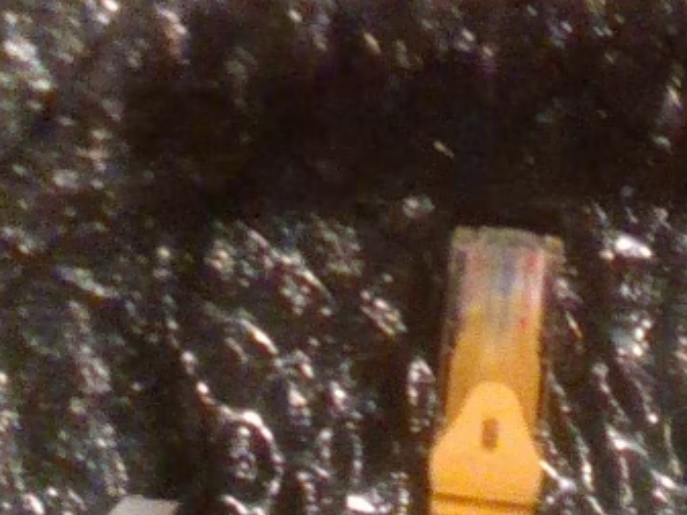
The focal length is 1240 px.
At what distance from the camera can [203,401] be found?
0.142m

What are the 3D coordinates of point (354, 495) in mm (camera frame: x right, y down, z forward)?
(1, 27, 145)

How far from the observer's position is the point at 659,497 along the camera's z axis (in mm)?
142

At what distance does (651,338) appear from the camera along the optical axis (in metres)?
0.136

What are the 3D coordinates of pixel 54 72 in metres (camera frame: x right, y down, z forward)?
(-0.029, -0.019, 0.130)

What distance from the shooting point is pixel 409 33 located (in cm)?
12.6

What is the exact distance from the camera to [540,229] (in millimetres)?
132

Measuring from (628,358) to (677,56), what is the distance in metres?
0.034

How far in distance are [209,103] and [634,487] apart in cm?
6.5

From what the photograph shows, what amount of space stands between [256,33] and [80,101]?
0.76 inches

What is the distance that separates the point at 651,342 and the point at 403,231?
0.099 feet

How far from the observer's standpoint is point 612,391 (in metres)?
0.138

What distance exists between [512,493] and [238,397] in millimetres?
33

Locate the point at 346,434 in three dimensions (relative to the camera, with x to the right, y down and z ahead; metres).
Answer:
(0.000, 0.020, 0.142)

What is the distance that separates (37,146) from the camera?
13.2 cm

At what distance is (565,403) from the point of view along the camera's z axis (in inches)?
5.48

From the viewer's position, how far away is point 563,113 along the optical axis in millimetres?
128
